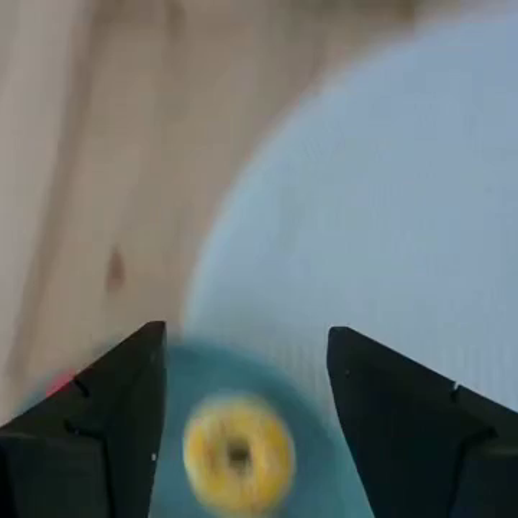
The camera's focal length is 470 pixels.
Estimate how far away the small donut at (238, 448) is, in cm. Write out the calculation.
Physical size ≈ 4.9 cm
Edges: (183, 456), (294, 456)
Size in pixels = 294 - 183 = 111 px
Distance from the camera = focal length · physical size / size in pixels = 470 · 4.9 / 111 = 20.7 cm
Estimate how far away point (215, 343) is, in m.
0.234
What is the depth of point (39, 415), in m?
0.063
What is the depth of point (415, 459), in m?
0.071
